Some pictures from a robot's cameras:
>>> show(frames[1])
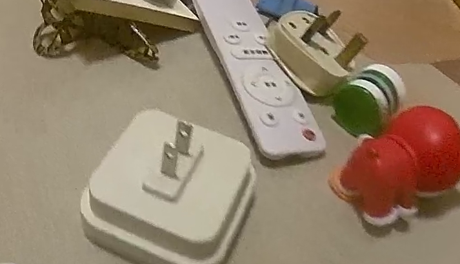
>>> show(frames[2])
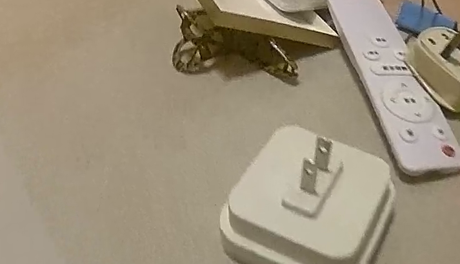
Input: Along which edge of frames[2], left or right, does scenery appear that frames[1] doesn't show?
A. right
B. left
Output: B
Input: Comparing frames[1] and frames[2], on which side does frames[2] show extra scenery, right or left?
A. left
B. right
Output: A
